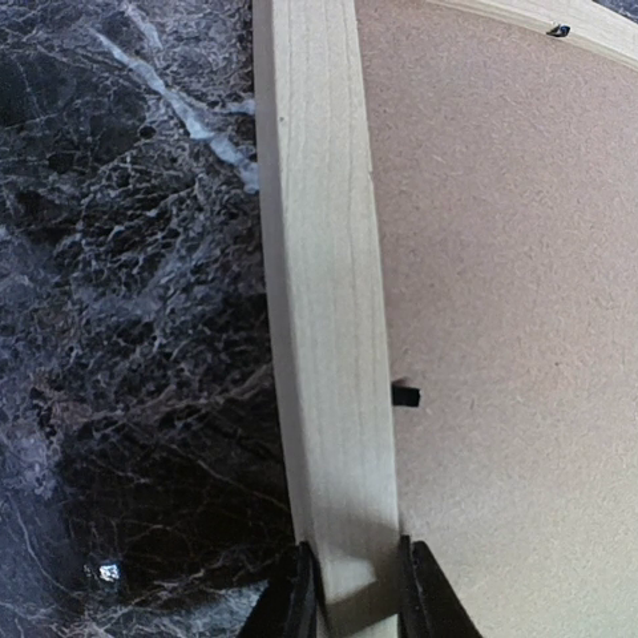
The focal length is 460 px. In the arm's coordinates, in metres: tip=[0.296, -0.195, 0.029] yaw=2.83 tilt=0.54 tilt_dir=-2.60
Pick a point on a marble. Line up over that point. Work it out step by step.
Marble: at (110, 488)
Spot straight below the gripper: (357, 562)
Error right in the picture ≈ -0.053 m
Error up in the picture ≈ 0.015 m
Picture right, in the arm's axes = (cos(yaw), sin(yaw)) = (cos(2.83), sin(2.83)) = (-0.952, 0.307)
Picture up, in the arm's axes = (-sin(yaw), cos(yaw)) = (-0.307, -0.952)
Move = error right * picture right + error up * picture up = -0.053 * (-0.952, 0.307) + 0.015 * (-0.307, -0.952) = (0.046, -0.031) m
Goal = tip + move = (0.296, -0.195) + (0.046, -0.031) = (0.342, -0.226) m
Length of the move = sqrt(0.046^2 + (-0.031)^2) = 0.055 m
Already lined up (within 0.02 m)? 0.055 >= 0.02, so no
